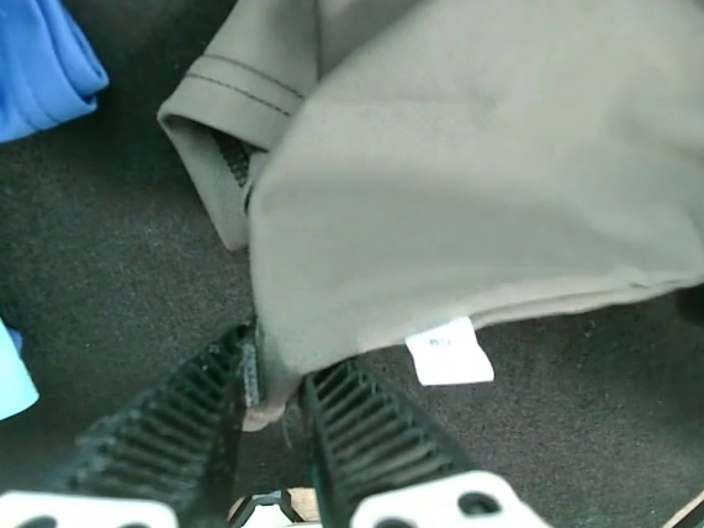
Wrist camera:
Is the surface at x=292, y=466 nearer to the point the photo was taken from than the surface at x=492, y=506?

no

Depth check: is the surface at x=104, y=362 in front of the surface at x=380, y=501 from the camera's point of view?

no

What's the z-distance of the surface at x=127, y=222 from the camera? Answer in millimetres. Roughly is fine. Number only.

216

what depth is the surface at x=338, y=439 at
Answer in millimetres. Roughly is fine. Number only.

92

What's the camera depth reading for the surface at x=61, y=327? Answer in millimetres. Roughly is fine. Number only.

230

